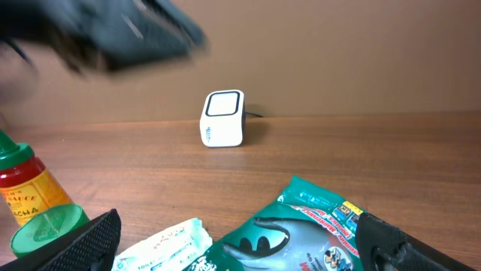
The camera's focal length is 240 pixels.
- The teal wipes packet at (296, 237) — how much sideways and how much up or down to line up, in m? A rough figure will do.
= 0.06 to the right, then 0.14 down
- remaining TCP advance to the sauce bottle at (32, 192), in m? A rough figure will do.
= 0.15
- I'd like the distance from the camera to the green-lidded jar at (64, 217). Give it in m. A rough figure will do.
= 0.26
- To grab the white barcode scanner at (222, 119), do I steer left or right?
= left
- Would the teal wipes packet at (296, 237) remain out ahead of the end effector after it moves 0.08 m forward?
= Yes
- Please report the left/right offset of the sauce bottle at (32, 192) from the gripper. Give it in m. A rough figure will do.
= 0.23 to the left
- Does the green-lidded jar at (64, 217) lie on the left-hand or right-hand side of the gripper?
= left
- Give the along-axis distance from the fingertip plane to the white barcode scanner at (222, 119). Give it in m. A rough figure will do.
= 0.40
